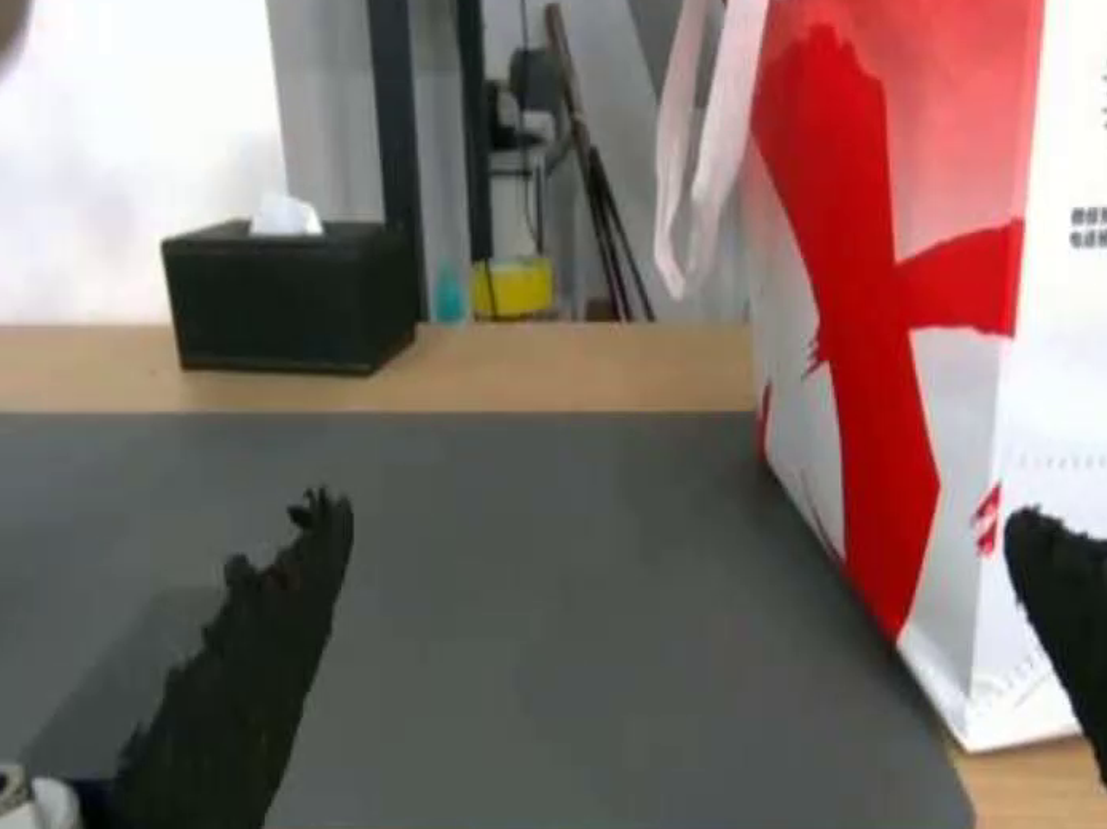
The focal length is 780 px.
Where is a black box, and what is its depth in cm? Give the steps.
Position in the image: (324, 305)
Edges: (169, 295), (419, 299)
Size in the image = √((419 - 169)² + (299 - 295)²) = 250 px
Actual size ≈ 23.5 cm
Distance = focal length × actual size / size in the image = 780 × 23.5 / 250 = 73.3 cm
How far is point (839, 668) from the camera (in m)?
0.38
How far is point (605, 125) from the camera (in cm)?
294.1
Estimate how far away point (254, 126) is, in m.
0.84
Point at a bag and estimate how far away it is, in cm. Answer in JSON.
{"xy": [1058, 188], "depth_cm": 26.7}
